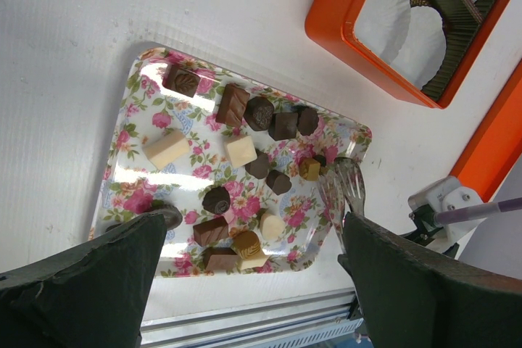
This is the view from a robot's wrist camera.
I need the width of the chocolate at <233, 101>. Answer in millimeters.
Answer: About 23 mm
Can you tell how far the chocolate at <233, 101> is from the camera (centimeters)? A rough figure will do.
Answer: About 28 cm
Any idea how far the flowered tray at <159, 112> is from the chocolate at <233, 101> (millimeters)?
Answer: About 65 mm
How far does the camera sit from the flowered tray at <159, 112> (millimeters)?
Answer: About 266 mm
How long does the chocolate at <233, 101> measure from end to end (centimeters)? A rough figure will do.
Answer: About 3 cm
